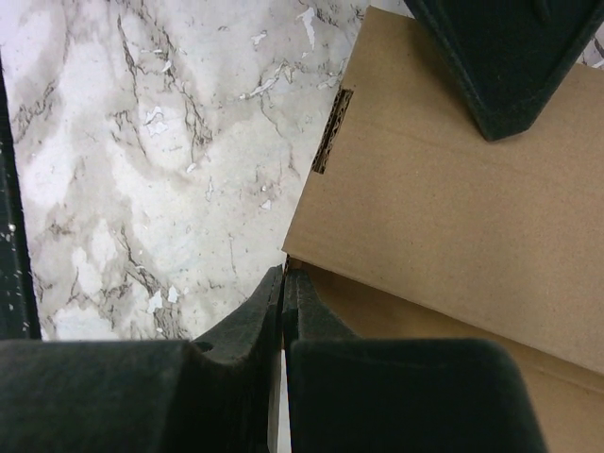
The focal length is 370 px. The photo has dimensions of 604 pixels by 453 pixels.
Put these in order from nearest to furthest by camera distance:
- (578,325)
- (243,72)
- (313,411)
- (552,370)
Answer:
(313,411) → (578,325) → (552,370) → (243,72)

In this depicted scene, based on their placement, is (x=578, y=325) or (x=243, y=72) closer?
(x=578, y=325)

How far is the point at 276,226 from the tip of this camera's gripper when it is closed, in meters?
0.042

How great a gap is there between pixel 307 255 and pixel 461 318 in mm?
54

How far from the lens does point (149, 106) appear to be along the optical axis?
0.195m

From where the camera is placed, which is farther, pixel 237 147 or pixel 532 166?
pixel 237 147

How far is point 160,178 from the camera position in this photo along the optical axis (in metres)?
0.195

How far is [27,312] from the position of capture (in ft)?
0.688

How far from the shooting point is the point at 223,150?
19.0 centimetres

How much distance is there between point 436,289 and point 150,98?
0.557 feet

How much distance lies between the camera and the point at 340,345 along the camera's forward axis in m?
0.034

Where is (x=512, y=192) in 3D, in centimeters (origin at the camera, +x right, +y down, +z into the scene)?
(6.6, -1.1, 11.7)

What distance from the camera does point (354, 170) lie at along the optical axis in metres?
0.122

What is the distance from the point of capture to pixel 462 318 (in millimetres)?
119

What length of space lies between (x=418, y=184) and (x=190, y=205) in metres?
0.120

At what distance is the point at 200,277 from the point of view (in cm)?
19.3

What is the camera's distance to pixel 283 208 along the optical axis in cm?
18.5

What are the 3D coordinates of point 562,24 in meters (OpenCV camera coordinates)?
(0.062, -0.049, 0.088)

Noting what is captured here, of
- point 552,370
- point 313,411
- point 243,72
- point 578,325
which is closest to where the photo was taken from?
point 313,411

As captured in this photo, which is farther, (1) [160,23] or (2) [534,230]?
(1) [160,23]

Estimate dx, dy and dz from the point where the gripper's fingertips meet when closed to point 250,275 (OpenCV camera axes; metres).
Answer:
(-0.020, 0.005, 0.039)

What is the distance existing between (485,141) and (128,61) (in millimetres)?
181

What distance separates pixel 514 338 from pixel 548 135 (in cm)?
6.5

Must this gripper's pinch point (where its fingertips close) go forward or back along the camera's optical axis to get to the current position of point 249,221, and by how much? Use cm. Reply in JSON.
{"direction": "forward", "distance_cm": 3.9}

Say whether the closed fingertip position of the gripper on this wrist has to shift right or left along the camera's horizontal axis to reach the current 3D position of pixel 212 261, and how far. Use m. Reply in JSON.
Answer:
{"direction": "left", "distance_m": 0.040}

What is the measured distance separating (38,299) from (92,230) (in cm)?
5.3

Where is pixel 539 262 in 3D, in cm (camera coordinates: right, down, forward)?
(7.4, 1.1, 11.5)
